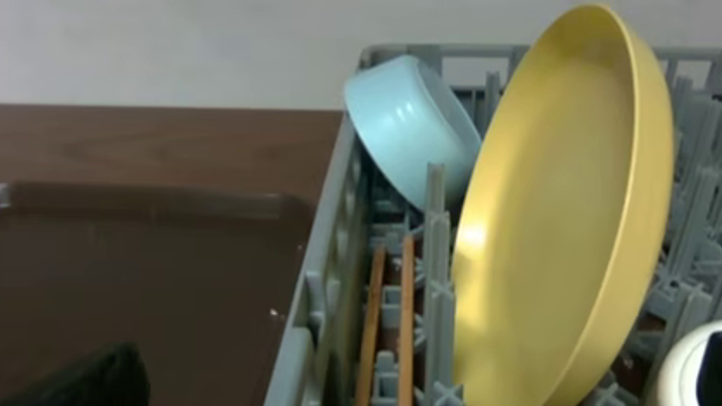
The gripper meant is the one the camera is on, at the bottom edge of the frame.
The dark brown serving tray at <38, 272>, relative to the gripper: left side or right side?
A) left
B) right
A
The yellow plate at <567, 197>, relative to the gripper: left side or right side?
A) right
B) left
A
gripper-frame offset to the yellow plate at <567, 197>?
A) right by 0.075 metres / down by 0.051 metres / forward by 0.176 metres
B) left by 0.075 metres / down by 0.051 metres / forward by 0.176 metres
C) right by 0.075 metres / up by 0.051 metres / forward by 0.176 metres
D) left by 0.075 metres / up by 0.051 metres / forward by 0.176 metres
A
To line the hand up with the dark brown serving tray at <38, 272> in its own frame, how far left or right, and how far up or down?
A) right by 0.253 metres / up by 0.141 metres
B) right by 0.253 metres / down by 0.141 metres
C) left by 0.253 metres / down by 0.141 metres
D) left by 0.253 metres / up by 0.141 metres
C
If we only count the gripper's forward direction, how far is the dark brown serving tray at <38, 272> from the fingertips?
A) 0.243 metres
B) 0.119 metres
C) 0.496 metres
A
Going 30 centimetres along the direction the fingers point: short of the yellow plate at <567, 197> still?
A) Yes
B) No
B
